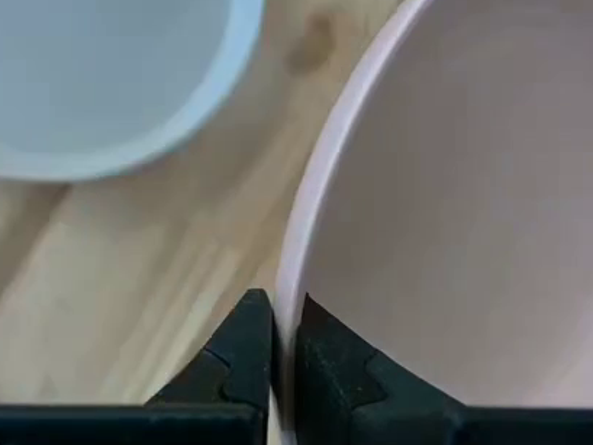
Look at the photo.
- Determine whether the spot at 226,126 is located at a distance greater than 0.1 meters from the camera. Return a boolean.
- true
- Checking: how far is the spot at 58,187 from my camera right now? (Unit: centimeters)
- 20.8 centimeters
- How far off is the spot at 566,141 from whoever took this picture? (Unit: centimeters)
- 15.0 centimeters
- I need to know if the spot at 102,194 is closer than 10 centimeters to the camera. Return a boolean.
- false
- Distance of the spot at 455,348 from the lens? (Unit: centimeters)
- 14.8 centimeters
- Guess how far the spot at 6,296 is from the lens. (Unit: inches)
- 8.0 inches
